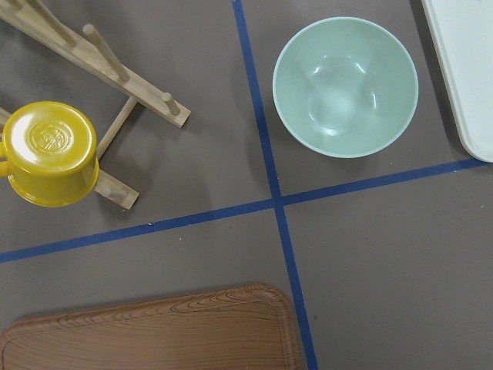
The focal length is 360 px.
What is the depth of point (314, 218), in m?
0.378
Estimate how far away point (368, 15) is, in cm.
39.4
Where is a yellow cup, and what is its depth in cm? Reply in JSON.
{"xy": [48, 153], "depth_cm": 27.6}
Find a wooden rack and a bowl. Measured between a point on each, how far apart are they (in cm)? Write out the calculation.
Wooden rack: at (130, 77), depth ≈ 35.6 cm
Bowl: at (346, 86), depth ≈ 37.2 cm
Gap across the image ≈ 21.9 cm
Depth gap = 37.2 − 35.6 = 1.6 cm
Total distance = √(gap across the image² + depth gap²) = √(21.9² + 1.6²) = 22.0 cm
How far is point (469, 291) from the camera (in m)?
0.369
